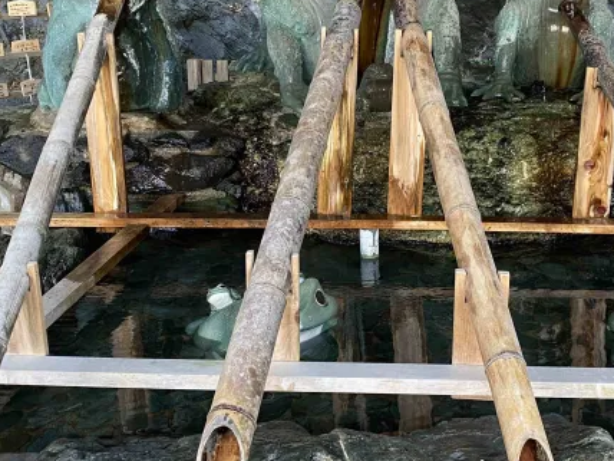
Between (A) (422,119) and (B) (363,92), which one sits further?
(B) (363,92)

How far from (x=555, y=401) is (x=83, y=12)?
11.9 feet

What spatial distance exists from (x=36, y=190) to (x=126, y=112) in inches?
87.7

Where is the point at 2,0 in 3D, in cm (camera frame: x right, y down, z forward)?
(-452, -343, 1140)

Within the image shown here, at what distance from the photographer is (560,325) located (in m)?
3.79

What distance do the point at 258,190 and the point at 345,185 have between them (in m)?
0.99

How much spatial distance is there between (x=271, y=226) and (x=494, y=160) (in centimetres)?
265

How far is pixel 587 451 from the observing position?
232cm

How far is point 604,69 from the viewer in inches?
151

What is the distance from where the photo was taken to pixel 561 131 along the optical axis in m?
4.64

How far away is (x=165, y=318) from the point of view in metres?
4.08

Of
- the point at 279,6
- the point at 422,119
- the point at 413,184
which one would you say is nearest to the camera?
the point at 422,119

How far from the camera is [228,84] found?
19.6ft

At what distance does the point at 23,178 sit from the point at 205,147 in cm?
119

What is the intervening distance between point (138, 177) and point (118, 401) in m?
2.03

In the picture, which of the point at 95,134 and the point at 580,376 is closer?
the point at 580,376

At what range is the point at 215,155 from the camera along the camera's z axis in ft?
16.2

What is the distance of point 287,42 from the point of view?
4873mm

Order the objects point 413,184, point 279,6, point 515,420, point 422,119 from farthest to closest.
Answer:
point 279,6 → point 413,184 → point 422,119 → point 515,420

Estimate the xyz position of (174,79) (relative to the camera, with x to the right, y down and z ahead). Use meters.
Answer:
(-0.94, -1.08, 5.39)

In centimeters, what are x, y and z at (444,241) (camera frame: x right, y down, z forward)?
(91, 8, 487)

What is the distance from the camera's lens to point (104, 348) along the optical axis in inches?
149

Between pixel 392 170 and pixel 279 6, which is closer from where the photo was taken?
pixel 392 170
